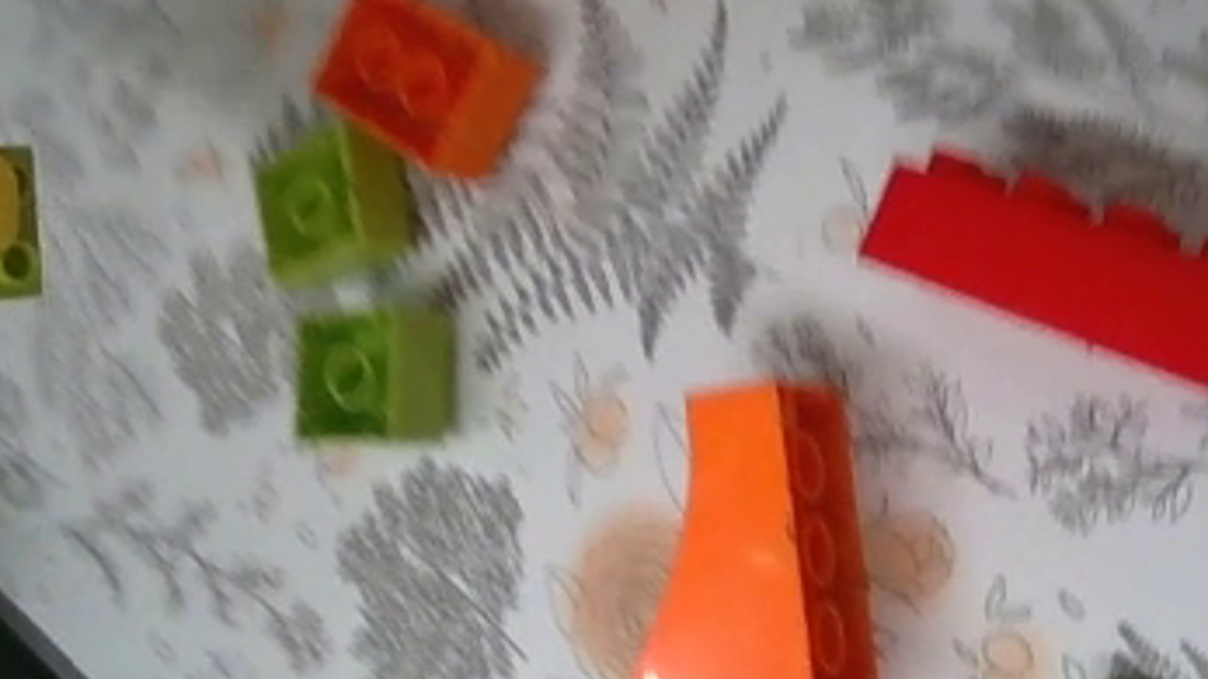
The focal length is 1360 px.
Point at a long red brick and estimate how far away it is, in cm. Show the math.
Position in the image: (1070, 269)
Opposite edges: (1051, 331), (1095, 207)
Size in the image = √((1095 - 1051)² + (331 - 207)²) = 132 px
True size ≈ 2.1 cm
Distance from the camera = focal length × true size / size in the image = 1360 × 2.1 / 132 = 21.6 cm
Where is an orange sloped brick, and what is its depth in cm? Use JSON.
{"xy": [746, 607], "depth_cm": 24.5}
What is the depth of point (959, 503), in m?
0.256
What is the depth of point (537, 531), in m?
0.310
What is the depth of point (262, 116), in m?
0.372
